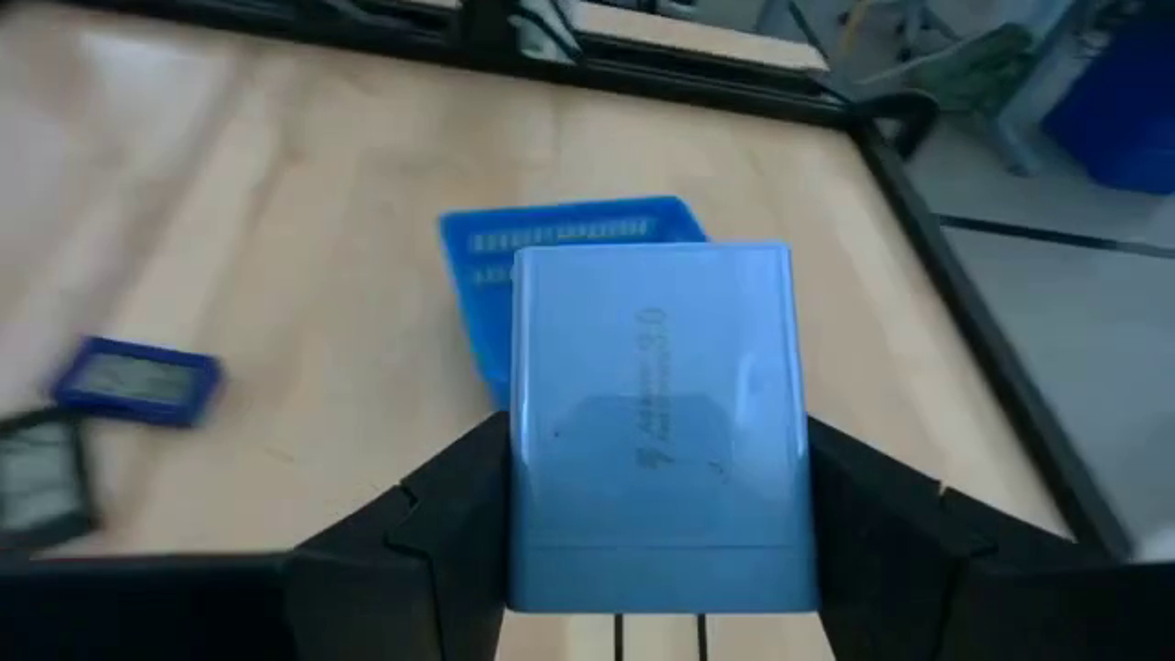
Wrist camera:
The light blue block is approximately 4 cm in width.
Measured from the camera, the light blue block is 8 cm away.
